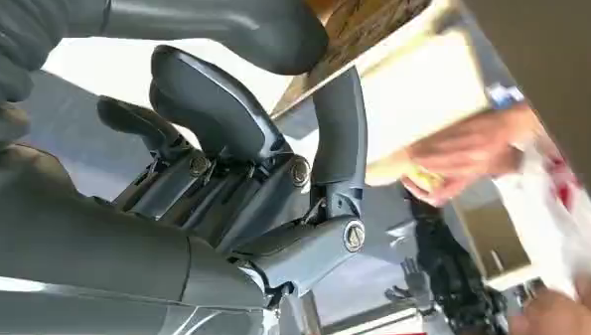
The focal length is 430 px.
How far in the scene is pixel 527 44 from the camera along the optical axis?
25.8 centimetres

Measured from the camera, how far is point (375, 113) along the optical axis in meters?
0.506

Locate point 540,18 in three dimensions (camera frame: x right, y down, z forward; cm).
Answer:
(16.0, -9.7, 26.4)

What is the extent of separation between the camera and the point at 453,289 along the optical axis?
6.172 feet

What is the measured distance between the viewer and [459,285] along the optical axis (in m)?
1.899

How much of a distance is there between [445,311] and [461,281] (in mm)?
190

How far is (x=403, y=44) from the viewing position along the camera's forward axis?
403mm

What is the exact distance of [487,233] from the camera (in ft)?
7.913

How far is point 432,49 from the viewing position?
421 millimetres

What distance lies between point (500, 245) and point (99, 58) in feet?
7.960

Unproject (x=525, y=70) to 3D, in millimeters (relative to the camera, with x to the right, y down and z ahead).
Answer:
(140, -59, 249)

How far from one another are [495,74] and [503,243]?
7.028ft

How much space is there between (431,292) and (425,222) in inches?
14.32

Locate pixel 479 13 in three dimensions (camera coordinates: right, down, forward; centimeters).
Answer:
(13.3, -11.2, 29.6)

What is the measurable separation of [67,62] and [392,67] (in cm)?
29.1

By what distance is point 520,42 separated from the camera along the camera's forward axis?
0.262m

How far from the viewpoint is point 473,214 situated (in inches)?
100.45
